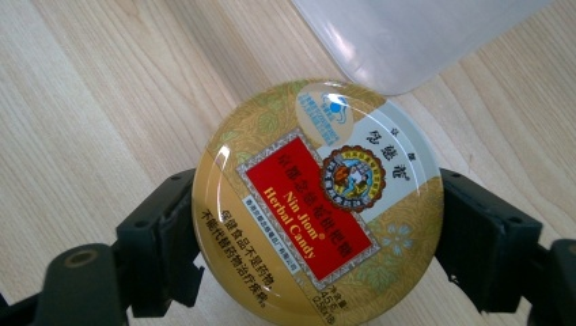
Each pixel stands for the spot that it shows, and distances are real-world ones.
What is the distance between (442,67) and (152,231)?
6.27 inches

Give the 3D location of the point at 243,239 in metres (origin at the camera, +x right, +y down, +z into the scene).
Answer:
(-0.011, 0.019, 0.071)

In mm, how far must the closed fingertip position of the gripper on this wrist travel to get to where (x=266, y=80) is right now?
63

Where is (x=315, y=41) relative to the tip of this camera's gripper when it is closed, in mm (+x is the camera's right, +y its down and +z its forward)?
(6, -69, 40)

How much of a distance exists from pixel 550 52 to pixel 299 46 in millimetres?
138

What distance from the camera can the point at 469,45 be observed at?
15.8cm

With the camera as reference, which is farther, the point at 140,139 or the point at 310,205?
the point at 140,139

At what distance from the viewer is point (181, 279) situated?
0.239ft

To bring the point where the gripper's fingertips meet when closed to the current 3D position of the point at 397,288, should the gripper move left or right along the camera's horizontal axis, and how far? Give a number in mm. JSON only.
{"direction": "right", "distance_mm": 18}

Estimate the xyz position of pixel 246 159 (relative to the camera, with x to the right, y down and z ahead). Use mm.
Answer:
(-10, -1, 71)

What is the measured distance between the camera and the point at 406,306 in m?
0.141

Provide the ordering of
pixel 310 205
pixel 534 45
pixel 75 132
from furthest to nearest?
1. pixel 534 45
2. pixel 75 132
3. pixel 310 205

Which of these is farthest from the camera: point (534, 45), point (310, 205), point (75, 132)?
point (534, 45)

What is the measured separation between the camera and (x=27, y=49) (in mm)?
142

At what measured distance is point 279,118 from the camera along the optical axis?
2.82 inches

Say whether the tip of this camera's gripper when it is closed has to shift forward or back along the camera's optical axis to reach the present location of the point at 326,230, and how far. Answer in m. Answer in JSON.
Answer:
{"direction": "back", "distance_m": 0.041}

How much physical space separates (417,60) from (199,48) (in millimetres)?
113

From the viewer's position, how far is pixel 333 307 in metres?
0.072

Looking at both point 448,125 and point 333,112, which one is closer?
point 333,112

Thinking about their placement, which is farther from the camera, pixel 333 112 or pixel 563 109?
pixel 563 109

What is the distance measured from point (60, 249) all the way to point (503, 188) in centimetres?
22.0

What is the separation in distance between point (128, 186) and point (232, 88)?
0.224 ft

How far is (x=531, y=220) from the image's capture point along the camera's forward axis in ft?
0.205

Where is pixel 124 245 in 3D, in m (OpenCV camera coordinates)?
(-0.034, 0.017, 0.062)

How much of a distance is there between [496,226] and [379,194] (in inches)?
0.98

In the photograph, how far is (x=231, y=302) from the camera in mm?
137

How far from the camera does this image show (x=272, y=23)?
151 millimetres
